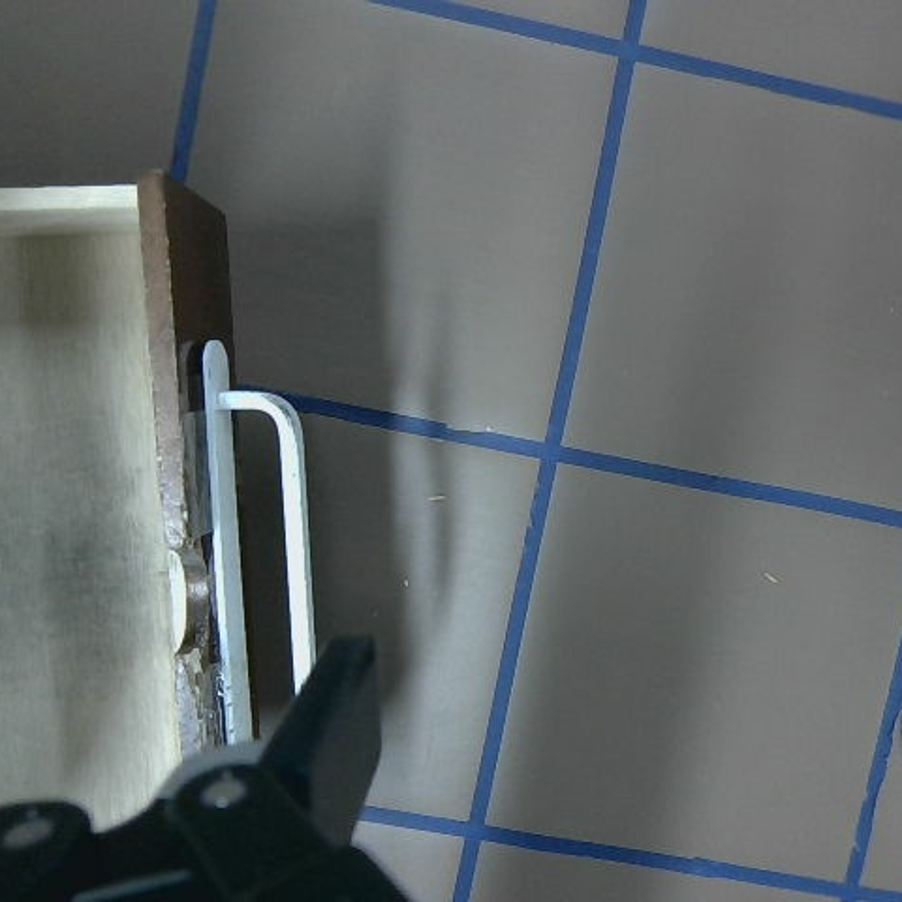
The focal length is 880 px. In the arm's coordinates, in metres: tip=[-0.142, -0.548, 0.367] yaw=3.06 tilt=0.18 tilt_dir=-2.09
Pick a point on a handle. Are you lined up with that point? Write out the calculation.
Handle: at (215, 365)
Spot straight below the gripper: (563, 487)
Offset right in the image ≈ -0.144 m
Offset up in the image ≈ 0.065 m
Image right, in the arm's axes = (cos(yaw), sin(yaw)) = (cos(3.06), sin(3.06)) = (-0.997, 0.082)
Image up, in the arm's axes = (-sin(yaw), cos(yaw)) = (-0.082, -0.997)
Move = offset right · image right + offset up · image up = -0.144 · (-0.997, 0.082) + 0.065 · (-0.082, -0.997) = (0.138, -0.077) m
Target = tip + move = (-0.142, -0.548) + (0.138, -0.077) = (-0.004, -0.625) m
Length of the move = √(0.138² + (-0.077)²) = 0.158 m
Lined up (within 0.02 m)? 0.158 ≥ 0.02, so no
